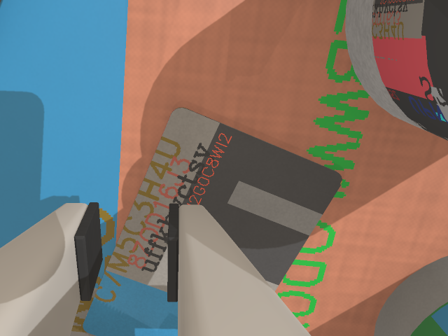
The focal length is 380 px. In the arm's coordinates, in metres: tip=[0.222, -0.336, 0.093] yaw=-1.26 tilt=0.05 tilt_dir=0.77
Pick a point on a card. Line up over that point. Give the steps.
Card: pixel (237, 194)
Going straight down, the gripper lands at: (142, 200)
Error right in the image: about 0.028 m
Error up in the image: about 0.003 m
Image right, in the arm's axes = (cos(yaw), sin(yaw)) = (cos(-1.26), sin(-1.26)) = (0.306, -0.952)
Image up, in the arm's axes = (-sin(yaw), cos(yaw)) = (0.952, 0.306)
Move = error right * image right + error up * image up = 0.028 * (0.306, -0.952) + 0.003 * (0.952, 0.306) = (0.011, -0.026) m
New position = tip + move = (0.222, -0.336) + (0.011, -0.026) = (0.233, -0.362) m
Length of the move = sqrt(0.011^2 + (-0.026)^2) = 0.028 m
Lined up already (within 0.02 m)? 0.028 >= 0.02, so no
